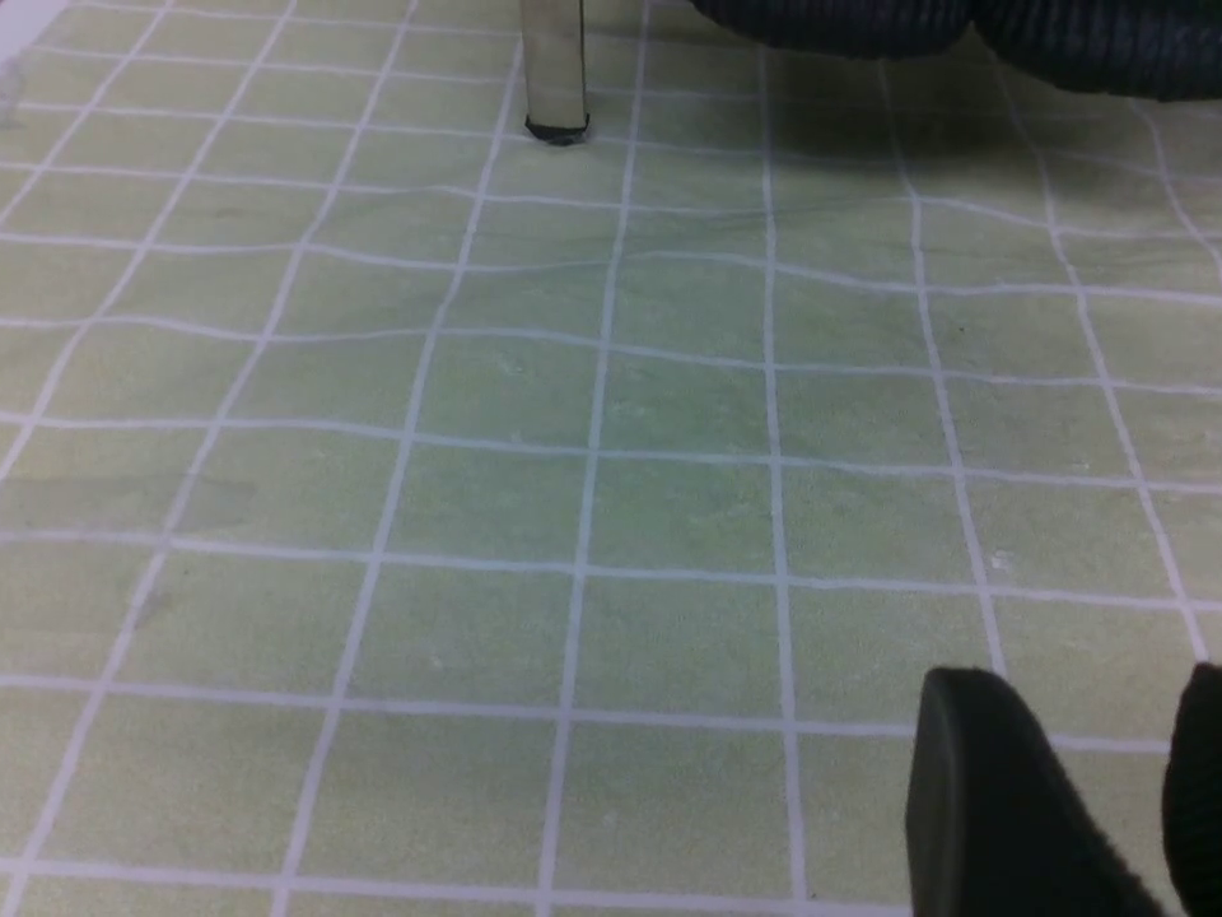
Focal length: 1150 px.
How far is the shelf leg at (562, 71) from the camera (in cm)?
40.8
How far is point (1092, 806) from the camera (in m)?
0.238
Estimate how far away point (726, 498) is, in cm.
29.6
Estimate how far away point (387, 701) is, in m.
0.246
